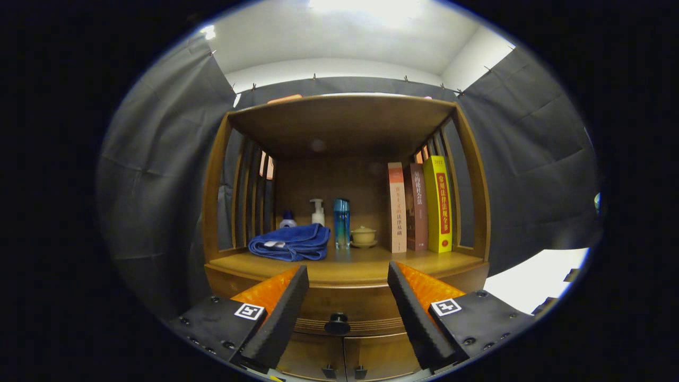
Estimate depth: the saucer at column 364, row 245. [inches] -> ~21.5 inches
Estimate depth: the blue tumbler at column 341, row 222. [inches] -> ~23.3 inches
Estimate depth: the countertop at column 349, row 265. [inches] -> ~13.9 inches
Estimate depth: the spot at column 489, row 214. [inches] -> ~9.8 inches
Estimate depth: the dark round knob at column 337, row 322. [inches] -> ~8.0 inches
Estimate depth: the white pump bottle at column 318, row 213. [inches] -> ~24.4 inches
